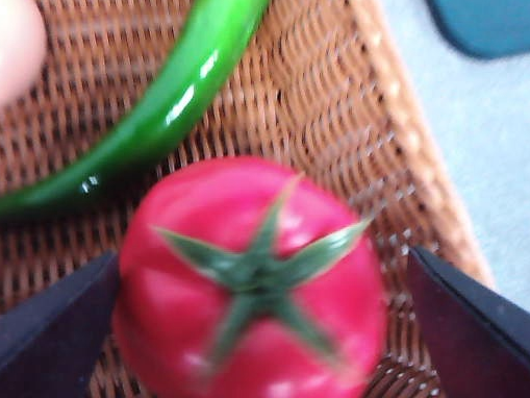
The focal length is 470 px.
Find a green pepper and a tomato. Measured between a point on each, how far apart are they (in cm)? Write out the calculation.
Green pepper: pixel (228, 7), depth: about 19.9 cm
Tomato: pixel (302, 338), depth: about 10.9 cm
Difference in the image plane: about 10.5 cm
Depth difference = 19.9 - 10.9 = 9.0 cm
Total distance = sqrt(difference in the image plane^2 + depth difference^2) = sqrt(10.5^2 + 9.0^2) = 13.8 cm
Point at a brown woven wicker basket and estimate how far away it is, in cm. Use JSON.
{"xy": [316, 100], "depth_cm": 20.0}
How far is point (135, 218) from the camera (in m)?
0.130
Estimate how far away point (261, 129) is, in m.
0.216
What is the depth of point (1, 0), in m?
0.175
